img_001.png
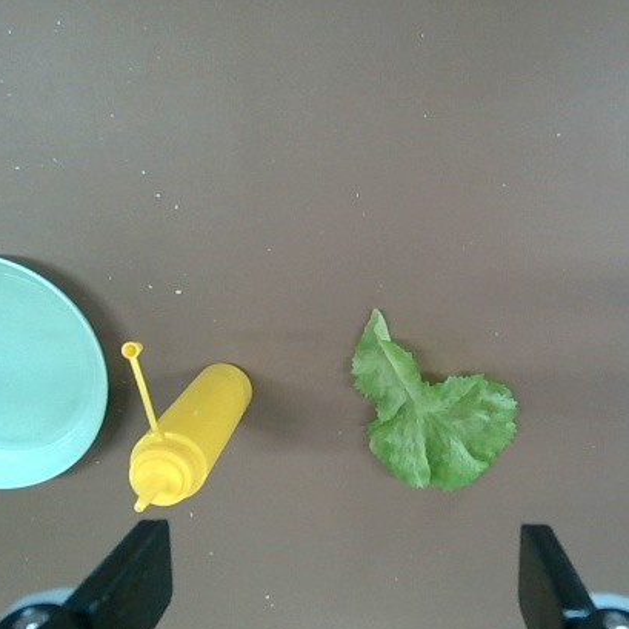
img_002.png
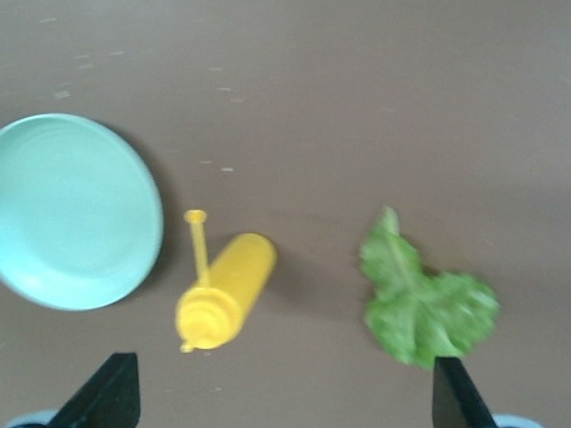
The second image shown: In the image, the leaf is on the right.
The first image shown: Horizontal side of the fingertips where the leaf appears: right
